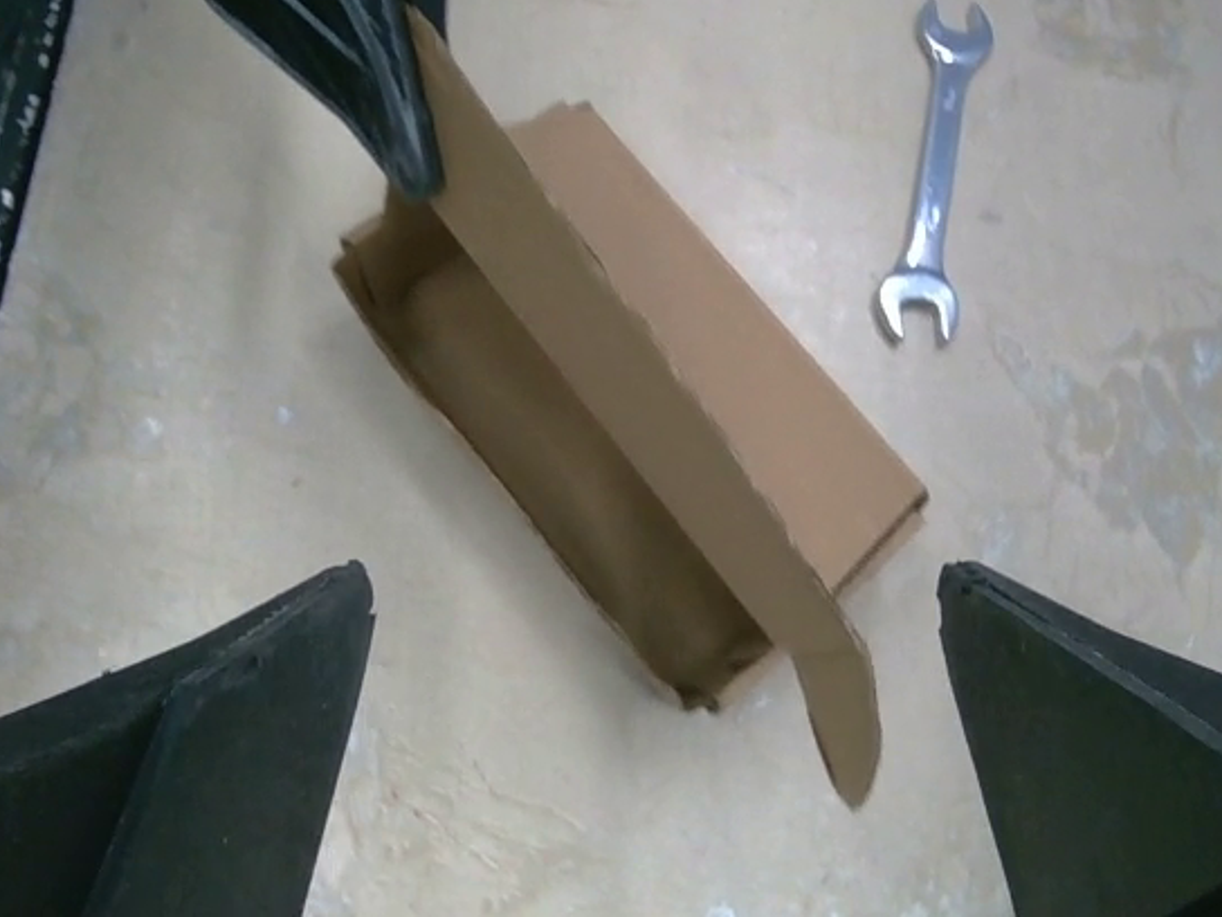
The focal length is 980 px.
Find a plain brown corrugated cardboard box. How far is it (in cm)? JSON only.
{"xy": [708, 479], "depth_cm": 22.9}
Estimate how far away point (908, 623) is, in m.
0.350
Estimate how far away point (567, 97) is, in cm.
39.4
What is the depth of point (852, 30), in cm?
43.2
